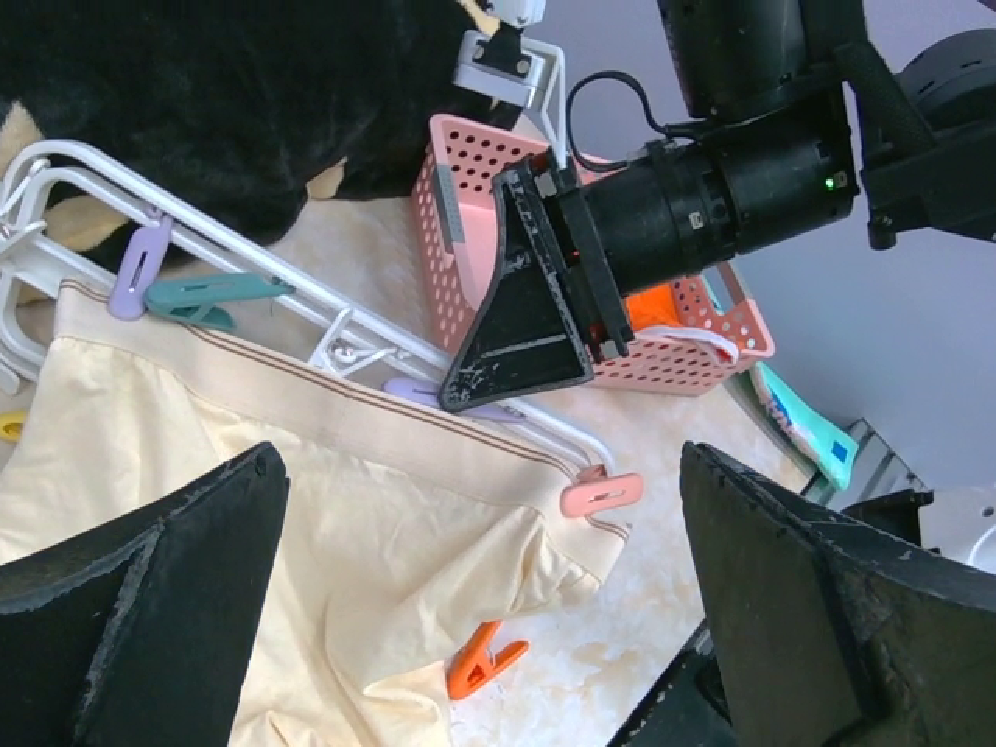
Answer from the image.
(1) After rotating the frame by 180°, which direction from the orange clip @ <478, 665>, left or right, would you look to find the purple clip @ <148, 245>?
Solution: right
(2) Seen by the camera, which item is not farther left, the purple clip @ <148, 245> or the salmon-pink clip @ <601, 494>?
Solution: the salmon-pink clip
